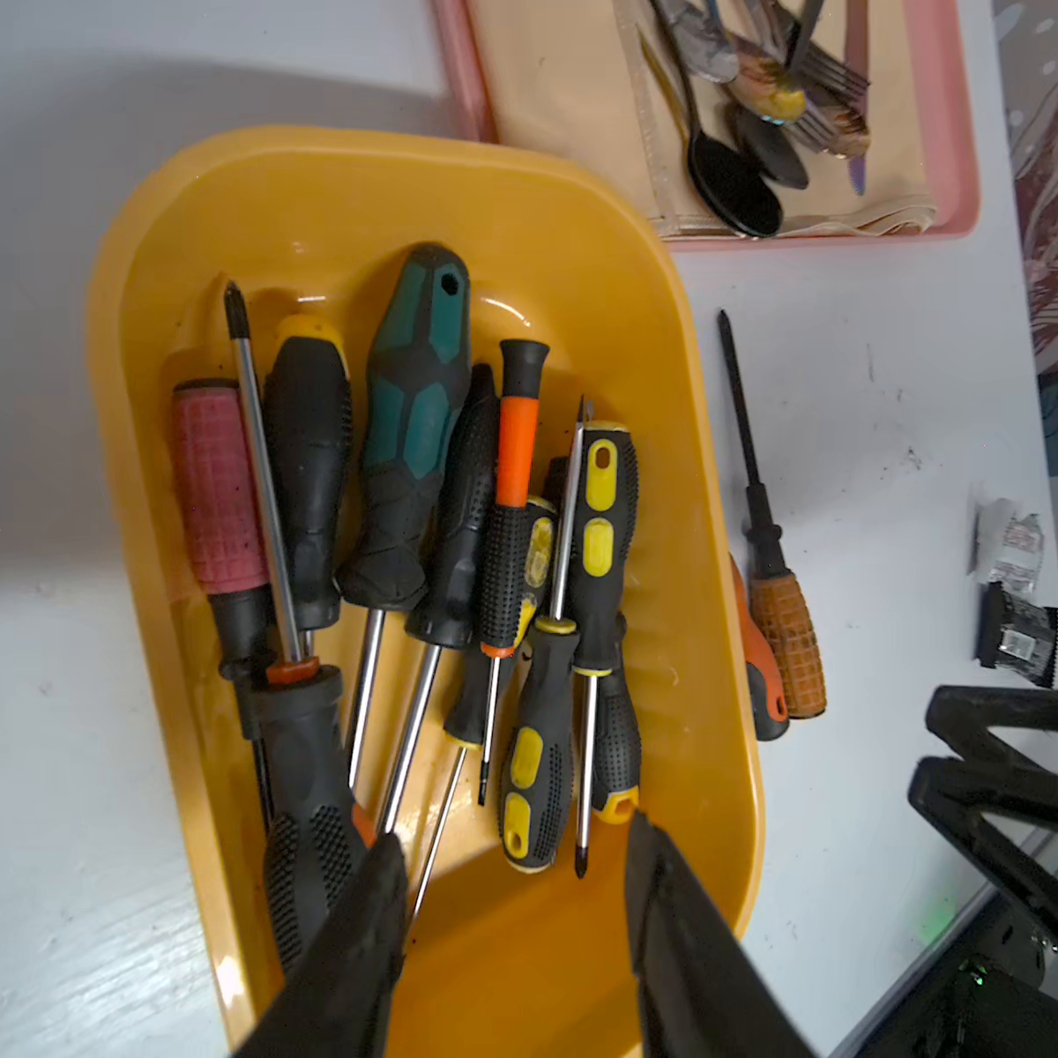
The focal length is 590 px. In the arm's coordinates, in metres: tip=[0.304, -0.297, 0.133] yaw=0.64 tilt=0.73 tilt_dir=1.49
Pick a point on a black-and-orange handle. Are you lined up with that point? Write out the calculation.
Black-and-orange handle: at (302, 778)
Going straight down, the gripper lands at: (347, 707)
Gap right in the picture ≈ -0.017 m
Gap up in the picture ≈ -0.011 m
Picture right, in the arm's axes = (cos(yaw), sin(yaw)) = (cos(0.64), sin(0.64)) = (0.802, 0.597)
Picture up, in the arm's axes = (-sin(yaw), cos(yaw)) = (-0.597, 0.802)
Move = gap right × picture right + gap up × picture up = -0.017 × (0.802, 0.597) + (-0.011) × (-0.597, 0.802) = (-0.007, -0.019) m
New position = tip + move = (0.304, -0.297) + (-0.007, -0.019) = (0.297, -0.316) m
Length of the move = √((-0.007)² + (-0.019)²) = 0.02025 m
Lined up (within 0.02 m)? 0.02025 ≥ 0.02, so no
